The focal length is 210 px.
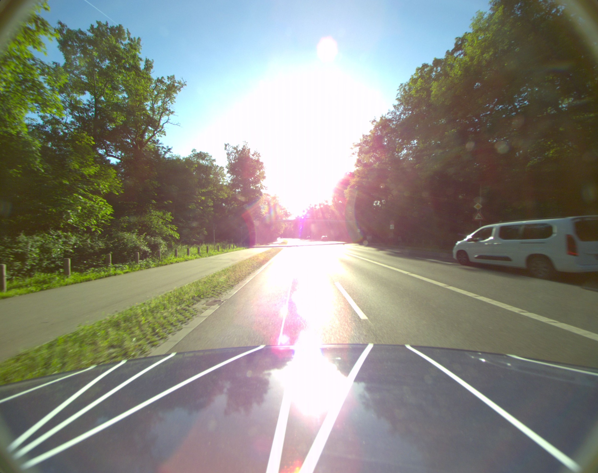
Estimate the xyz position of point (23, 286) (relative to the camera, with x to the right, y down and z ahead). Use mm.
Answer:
(-8886, 1514, 6751)

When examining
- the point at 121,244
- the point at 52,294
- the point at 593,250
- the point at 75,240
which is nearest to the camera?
the point at 593,250

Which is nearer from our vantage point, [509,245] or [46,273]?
[509,245]

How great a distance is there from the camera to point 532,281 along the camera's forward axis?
6655 millimetres

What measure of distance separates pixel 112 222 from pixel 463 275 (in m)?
18.2

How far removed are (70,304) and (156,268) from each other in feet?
21.1

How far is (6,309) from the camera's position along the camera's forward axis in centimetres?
520

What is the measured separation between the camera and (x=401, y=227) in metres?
47.3

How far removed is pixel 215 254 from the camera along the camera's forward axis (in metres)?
19.7

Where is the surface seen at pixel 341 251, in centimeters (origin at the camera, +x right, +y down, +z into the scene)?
(415, 129, 2114)

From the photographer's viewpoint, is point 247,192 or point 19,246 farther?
point 247,192

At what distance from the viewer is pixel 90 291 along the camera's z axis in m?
6.88

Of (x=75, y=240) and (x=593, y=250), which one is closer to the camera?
(x=593, y=250)

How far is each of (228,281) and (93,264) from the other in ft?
21.7

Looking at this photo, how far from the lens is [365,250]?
69.1 ft

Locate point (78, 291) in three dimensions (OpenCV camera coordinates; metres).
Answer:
(-7.24, 1.71, 6.86)

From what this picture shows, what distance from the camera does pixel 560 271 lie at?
574cm

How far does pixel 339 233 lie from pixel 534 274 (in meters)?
69.7

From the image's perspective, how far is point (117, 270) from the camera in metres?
9.77

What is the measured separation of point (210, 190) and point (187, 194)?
27.1 meters

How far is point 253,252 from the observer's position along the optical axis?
23.8 meters

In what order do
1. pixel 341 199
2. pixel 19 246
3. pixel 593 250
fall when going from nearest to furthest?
1. pixel 593 250
2. pixel 19 246
3. pixel 341 199

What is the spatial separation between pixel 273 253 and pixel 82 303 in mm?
16598
